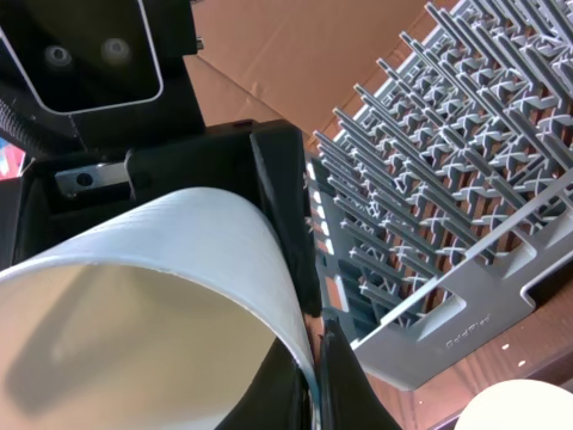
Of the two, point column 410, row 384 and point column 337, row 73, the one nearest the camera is point column 410, row 384.
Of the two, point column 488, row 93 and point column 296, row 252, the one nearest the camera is point column 296, row 252.
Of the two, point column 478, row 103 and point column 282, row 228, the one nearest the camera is point column 282, row 228.
